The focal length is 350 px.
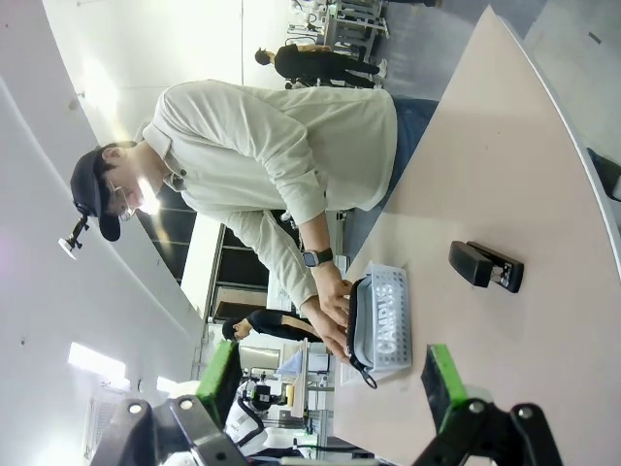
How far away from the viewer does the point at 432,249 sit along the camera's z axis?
55.9 cm

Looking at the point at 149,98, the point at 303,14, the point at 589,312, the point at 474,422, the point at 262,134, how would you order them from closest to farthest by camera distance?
the point at 474,422
the point at 589,312
the point at 262,134
the point at 303,14
the point at 149,98

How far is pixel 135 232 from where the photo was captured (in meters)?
3.377

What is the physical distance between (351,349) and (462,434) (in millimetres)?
561

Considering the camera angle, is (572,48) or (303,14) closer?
(572,48)

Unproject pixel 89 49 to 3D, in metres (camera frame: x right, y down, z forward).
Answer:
(-2.558, -2.217, 3.059)

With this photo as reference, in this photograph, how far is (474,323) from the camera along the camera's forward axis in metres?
0.402

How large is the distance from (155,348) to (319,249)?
12.073 ft

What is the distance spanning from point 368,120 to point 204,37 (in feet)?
11.731

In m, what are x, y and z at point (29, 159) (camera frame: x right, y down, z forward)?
(-1.824, -0.524, 1.714)

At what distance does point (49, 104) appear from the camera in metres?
1.855

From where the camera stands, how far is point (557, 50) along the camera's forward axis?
105.8 centimetres

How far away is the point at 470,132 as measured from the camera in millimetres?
449

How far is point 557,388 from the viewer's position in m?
0.236

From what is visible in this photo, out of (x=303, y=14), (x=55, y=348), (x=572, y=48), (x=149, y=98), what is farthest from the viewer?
(x=149, y=98)

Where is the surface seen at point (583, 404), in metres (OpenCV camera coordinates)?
(0.222, 0.133, 0.199)

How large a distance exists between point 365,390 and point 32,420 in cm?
216.6

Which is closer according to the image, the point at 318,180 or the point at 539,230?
the point at 539,230

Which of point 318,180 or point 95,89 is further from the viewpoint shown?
point 95,89

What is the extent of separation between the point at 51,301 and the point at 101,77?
2962mm

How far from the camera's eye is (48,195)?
193.9cm

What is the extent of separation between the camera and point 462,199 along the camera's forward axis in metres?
0.467

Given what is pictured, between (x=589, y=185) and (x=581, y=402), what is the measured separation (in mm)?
181
